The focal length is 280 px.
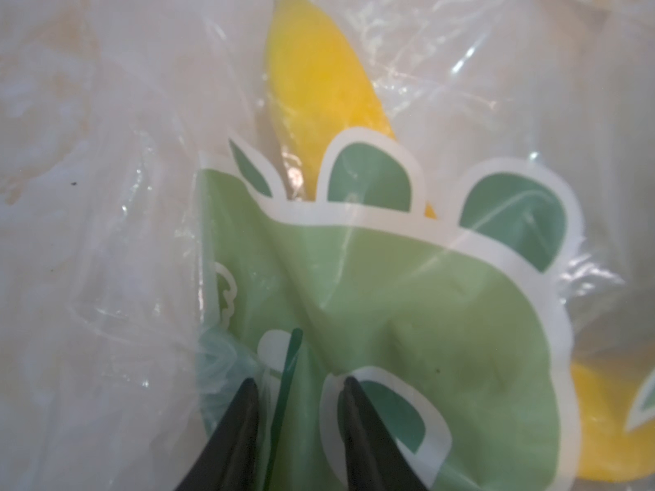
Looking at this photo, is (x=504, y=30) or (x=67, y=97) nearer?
(x=67, y=97)

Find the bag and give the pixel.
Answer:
(402, 298)

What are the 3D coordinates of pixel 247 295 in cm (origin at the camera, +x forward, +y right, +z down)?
(9.7, -2.9, 1.7)

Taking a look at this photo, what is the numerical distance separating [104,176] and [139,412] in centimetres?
8.2

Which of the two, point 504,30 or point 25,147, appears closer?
point 25,147

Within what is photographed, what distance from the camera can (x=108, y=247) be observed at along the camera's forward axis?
9.5 cm

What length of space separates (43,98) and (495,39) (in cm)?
19.6

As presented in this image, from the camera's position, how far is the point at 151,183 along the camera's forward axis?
101 mm

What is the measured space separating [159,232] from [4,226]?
0.06 m

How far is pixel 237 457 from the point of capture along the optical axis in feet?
0.21

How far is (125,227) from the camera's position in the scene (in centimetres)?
9.7

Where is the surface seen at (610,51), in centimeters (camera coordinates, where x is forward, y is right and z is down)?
(14.4, 13.4, -8.7)

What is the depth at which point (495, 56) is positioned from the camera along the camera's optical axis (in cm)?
13.3

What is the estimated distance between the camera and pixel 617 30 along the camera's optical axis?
0.480 ft

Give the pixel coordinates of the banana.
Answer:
[321, 84]

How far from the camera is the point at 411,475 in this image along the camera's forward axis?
0.06 metres

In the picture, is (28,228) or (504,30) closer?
(28,228)

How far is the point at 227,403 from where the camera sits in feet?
0.31

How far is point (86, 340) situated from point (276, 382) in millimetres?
70
